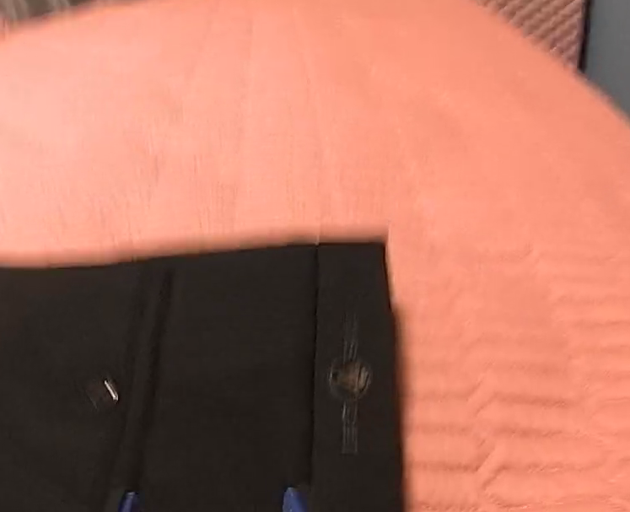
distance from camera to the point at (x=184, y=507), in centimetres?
About 17.2 cm from the camera.

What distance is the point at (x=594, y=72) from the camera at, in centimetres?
Depth: 109.6 cm.

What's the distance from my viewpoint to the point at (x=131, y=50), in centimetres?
Approximately 65.8 cm.

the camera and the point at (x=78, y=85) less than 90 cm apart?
Yes

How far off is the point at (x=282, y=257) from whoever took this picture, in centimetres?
Maybe 26.4 cm.

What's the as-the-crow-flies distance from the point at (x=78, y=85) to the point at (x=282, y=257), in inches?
About 18.2 in.

